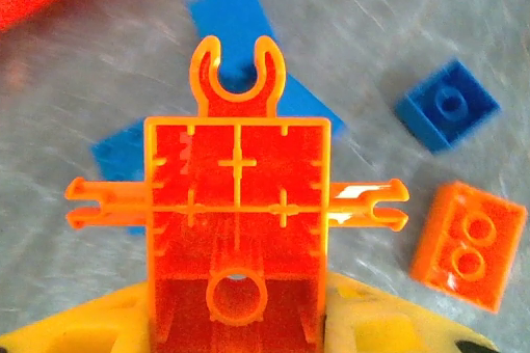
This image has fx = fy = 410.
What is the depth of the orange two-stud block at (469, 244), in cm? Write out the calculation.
Actual span ≈ 4.8 cm
Edges: (451, 294), (489, 193)
Apparent span = sqrt((489 - 451)^2 + (294 - 193)^2) = 108 px
Distance from the camera = focal length * actual span / apparent span = 410 * 4.8 / 108 = 18.2 cm
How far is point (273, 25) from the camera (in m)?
0.224
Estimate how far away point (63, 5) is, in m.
0.231
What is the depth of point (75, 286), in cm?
20.4
